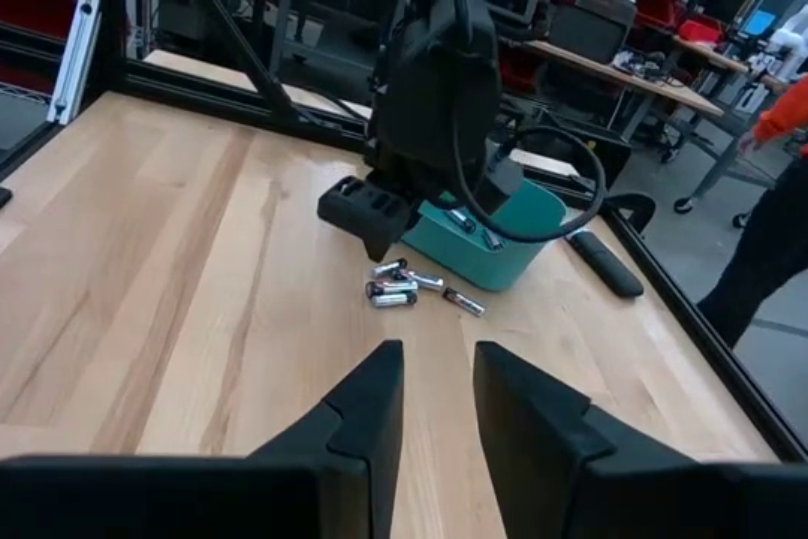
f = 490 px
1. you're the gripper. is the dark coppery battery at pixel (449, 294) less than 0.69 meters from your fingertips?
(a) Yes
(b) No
a
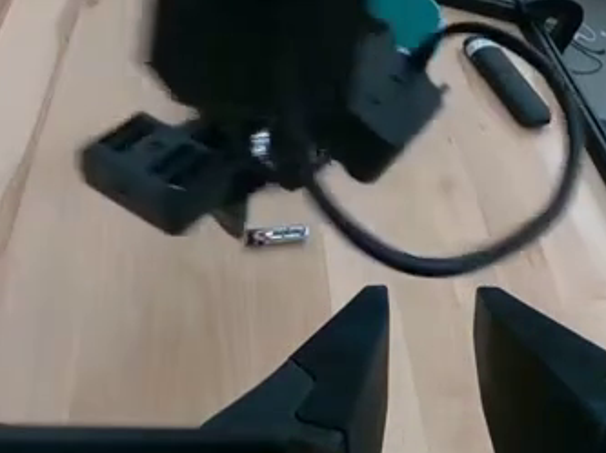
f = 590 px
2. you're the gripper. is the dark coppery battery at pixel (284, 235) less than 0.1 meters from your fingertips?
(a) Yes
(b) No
b
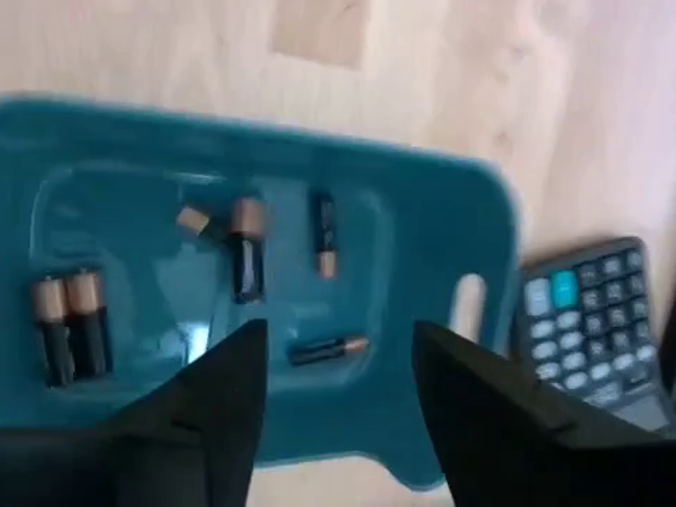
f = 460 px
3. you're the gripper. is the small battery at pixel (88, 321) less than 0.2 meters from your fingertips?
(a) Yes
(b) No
a
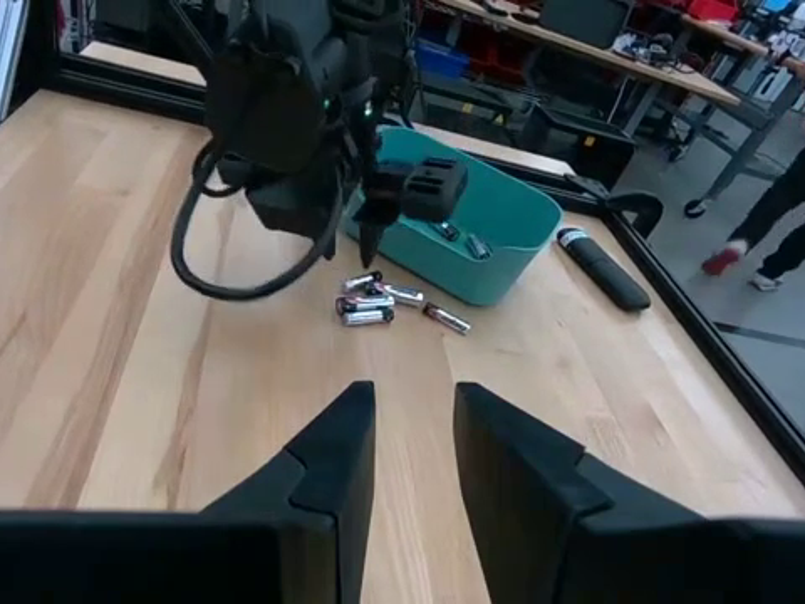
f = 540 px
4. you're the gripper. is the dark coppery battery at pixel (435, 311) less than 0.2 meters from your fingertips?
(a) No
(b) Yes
a
